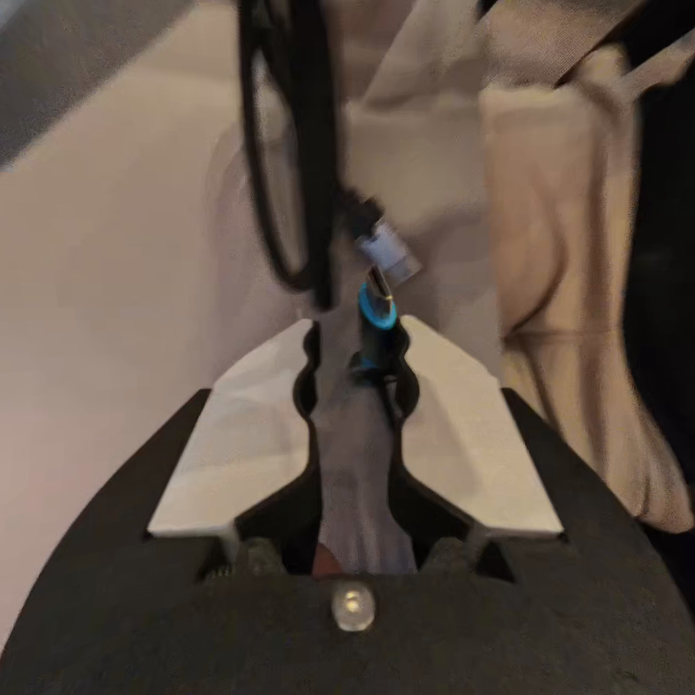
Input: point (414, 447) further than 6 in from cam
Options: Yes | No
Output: No
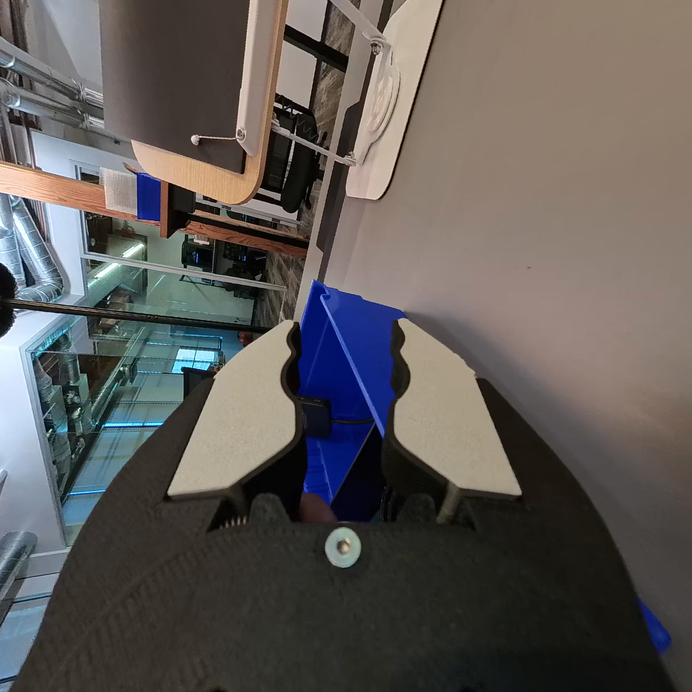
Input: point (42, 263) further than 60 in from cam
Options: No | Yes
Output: Yes
